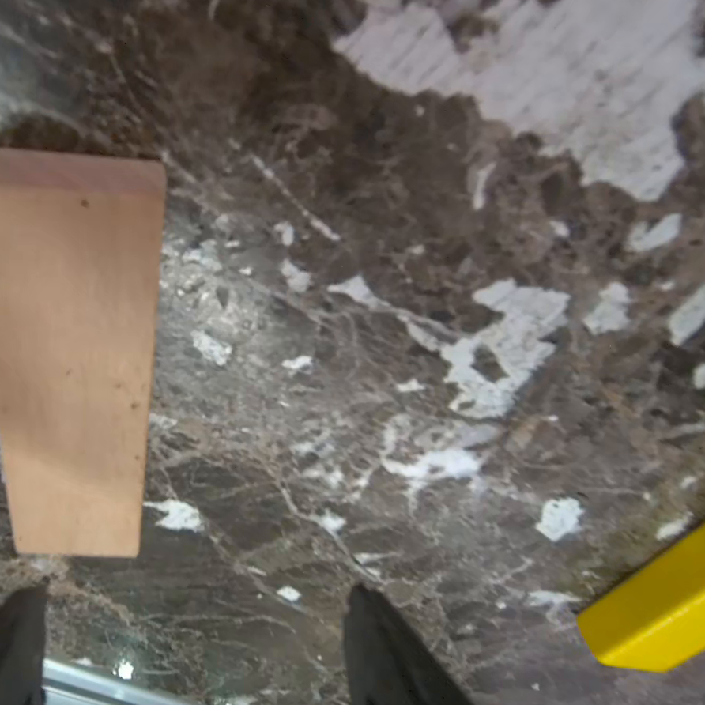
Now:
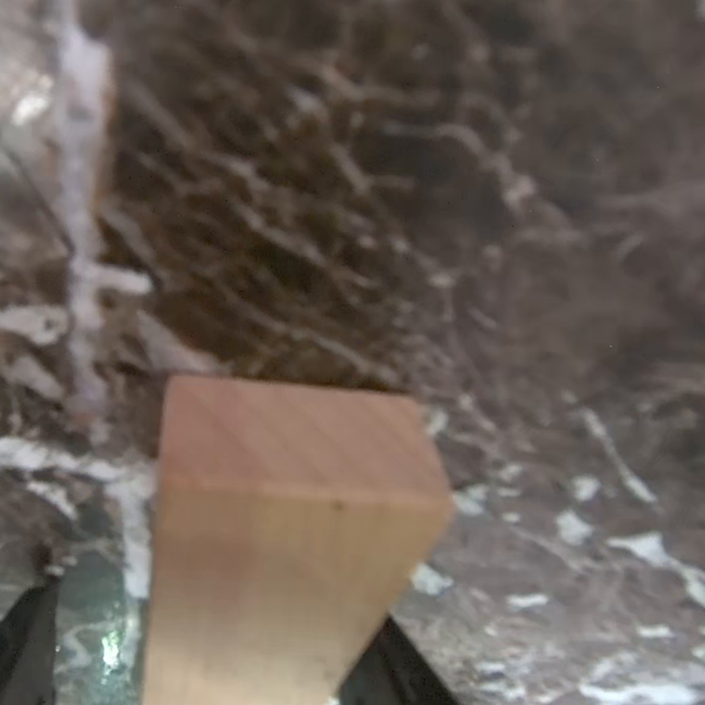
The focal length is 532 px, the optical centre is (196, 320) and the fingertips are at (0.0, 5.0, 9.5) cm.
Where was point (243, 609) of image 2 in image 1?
[48, 325]
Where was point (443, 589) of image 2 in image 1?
[227, 358]
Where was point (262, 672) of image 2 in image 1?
[84, 415]
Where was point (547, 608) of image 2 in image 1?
[315, 370]
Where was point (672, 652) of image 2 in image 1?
[433, 408]
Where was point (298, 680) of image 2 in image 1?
[113, 416]
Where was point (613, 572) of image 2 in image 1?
[346, 321]
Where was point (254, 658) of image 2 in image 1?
[73, 390]
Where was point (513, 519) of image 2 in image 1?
[247, 272]
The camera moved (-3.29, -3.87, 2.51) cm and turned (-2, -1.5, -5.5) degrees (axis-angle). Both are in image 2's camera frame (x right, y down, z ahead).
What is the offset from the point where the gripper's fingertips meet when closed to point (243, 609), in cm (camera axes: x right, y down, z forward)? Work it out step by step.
Match in image 1: (48, 325)
Lens distortion: small
Corrected for the turn = (48, 325) rotated by (2, 1.5, 5.5) degrees = (64, 293)
Shift in y = 293 − 609 = -316 px
Pixels from centre = 293 − 320 = -27 px
Depth = (focal length × move down − pixels from centre × move ahead) / shift = (532 × (-3.87) − (-27) × 2.51) / (-316) = (-2058.84 − (-67.77)) / (-316) = -1991.07 / (-316) = 6.3 cm
Right of the camera ≈ 0.6 cm
Down from the camera ≈ 3.2 cm
Offset = (right, down, depth) − fingertips = (0.6, 3.2, 6.3) − (0.0, 5.0, 9.5) = (0.6, -1.8, -3.2) cm
Between the fingers? no
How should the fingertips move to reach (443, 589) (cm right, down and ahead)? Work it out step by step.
Match in image 1: (227, 358)
Lens distortion: small
Corrected for the turn = (227, 358) rotated by (2, 1.5, 5.5) degrees = (238, 343)
Shift in y = 343 − 589 = -246 px
Pixels from centre = 343 − 320 = 23 px
Depth = (focal length × move down − pixels from centre × move ahead) / shift = (532 × (-3.87) − 23 × 2.51) / (-246) = (-2058.84 − 57.73) / (-246) = -2116.57 / (-246) = 8.6 cm
Right of the camera ≈ 4.0 cm
Down from the camera ≈ 4.1 cm
Offset = (right, down, depth) − fingertips = (4.0, 4.1, 8.6) − (0.0, 5.0, 9.5) = (4.0, -0.9, -0.9) cm
Between the fingers? maybe
